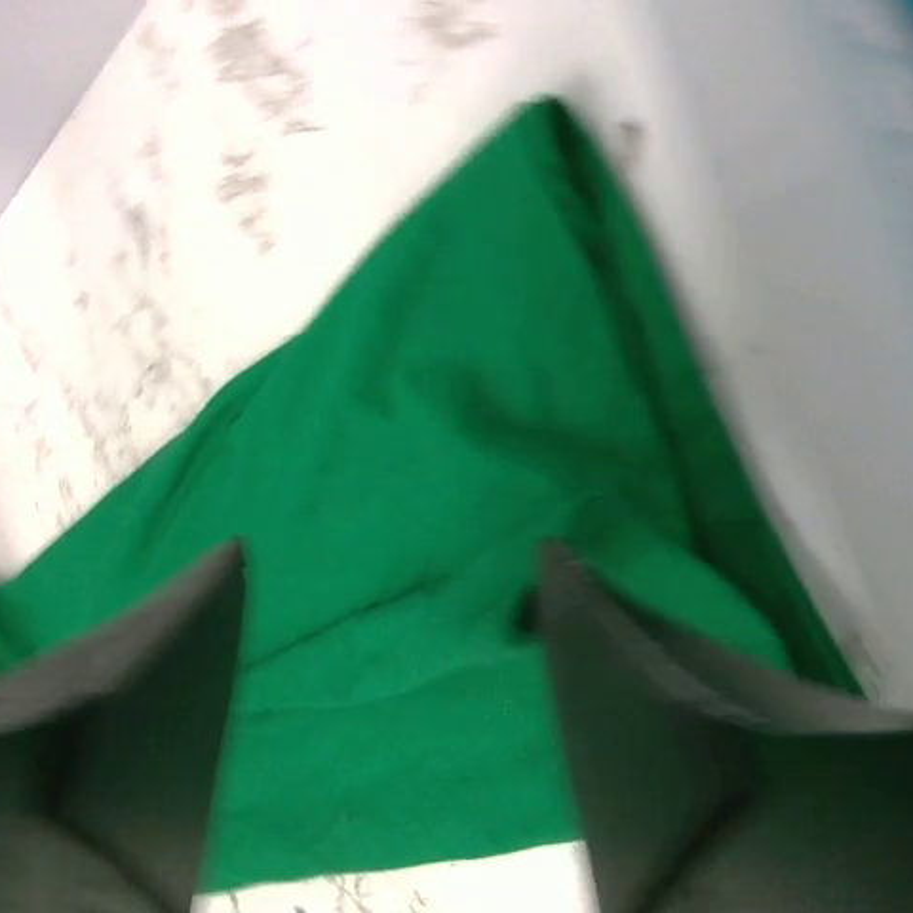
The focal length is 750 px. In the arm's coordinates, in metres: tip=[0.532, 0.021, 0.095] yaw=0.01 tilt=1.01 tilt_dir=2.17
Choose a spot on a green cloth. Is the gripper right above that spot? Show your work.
Green cloth: pixel (495, 394)
Going straight down, the gripper lands at: (565, 517)
Error right in the picture ≈ -0.025 m
Error up in the picture ≈ 0.033 m
Picture right, in the arm's axes = (cos(yaw), sin(yaw)) = (cos(0.01), sin(0.01)) = (1.000, 0.010)
Picture up, in the arm's axes = (-sin(yaw), cos(yaw)) = (-0.010, 1.000)
Move = error right × picture right + error up × picture up = -0.025 × (1.000, 0.010) + 0.033 × (-0.010, 1.000) = (-0.025, 0.033) m
Goal = tip + move = (0.532, 0.021) + (-0.025, 0.033) = (0.507, 0.054) m
Distance to move = √((-0.025)² + 0.033²) = 0.041 m
Lined up (within 0.02 m)? 0.041 ≥ 0.02, so no
